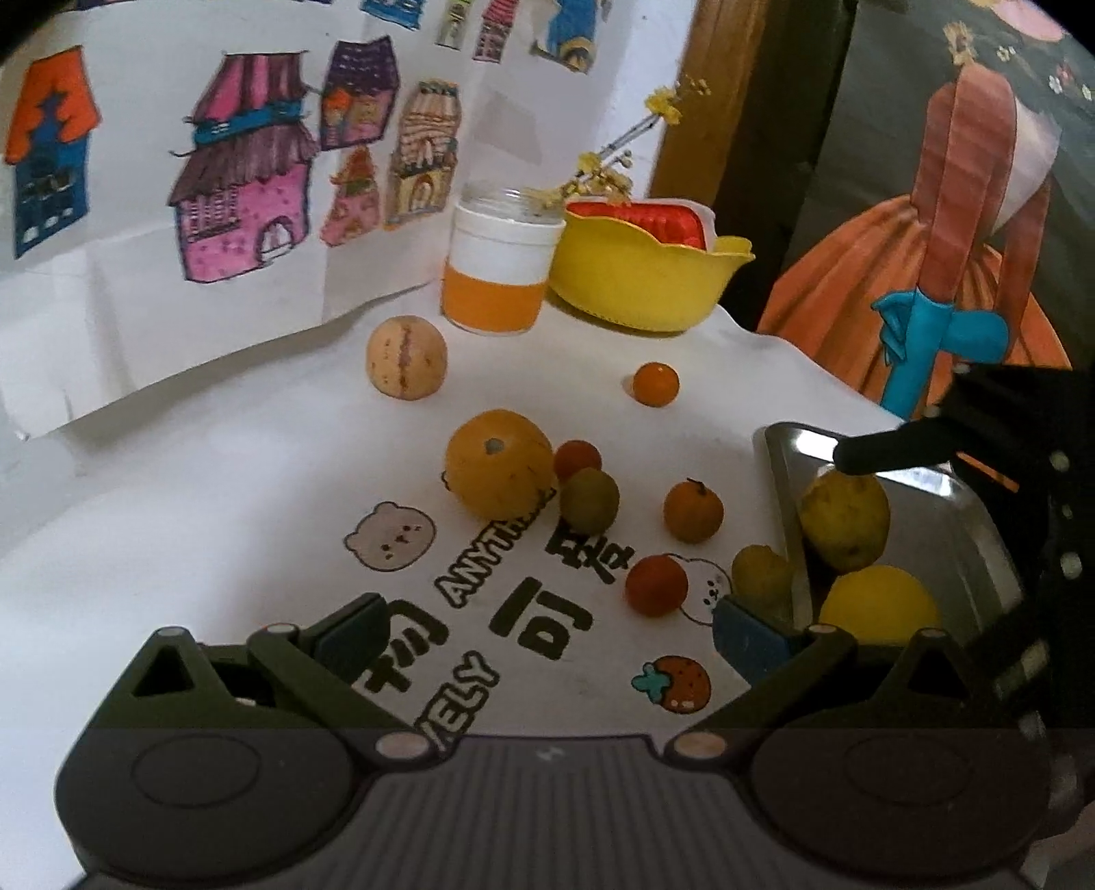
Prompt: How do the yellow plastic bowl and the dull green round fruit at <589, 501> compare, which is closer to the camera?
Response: the dull green round fruit

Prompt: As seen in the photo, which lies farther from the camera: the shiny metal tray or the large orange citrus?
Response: the shiny metal tray

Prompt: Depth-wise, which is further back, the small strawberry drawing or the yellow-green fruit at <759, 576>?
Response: the yellow-green fruit

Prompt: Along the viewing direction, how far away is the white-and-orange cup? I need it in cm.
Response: 33.9 cm

